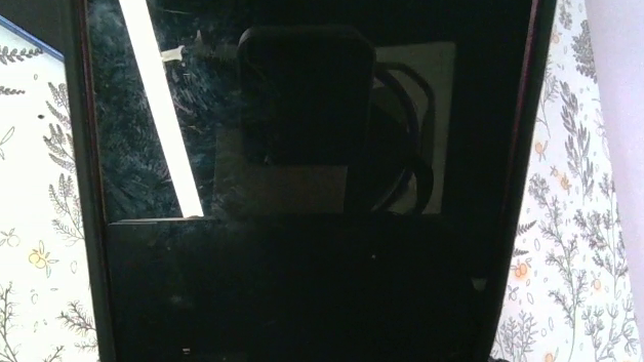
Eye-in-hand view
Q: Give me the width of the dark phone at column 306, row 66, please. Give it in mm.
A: 23 mm
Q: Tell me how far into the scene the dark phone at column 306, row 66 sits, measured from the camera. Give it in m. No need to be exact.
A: 0.08 m
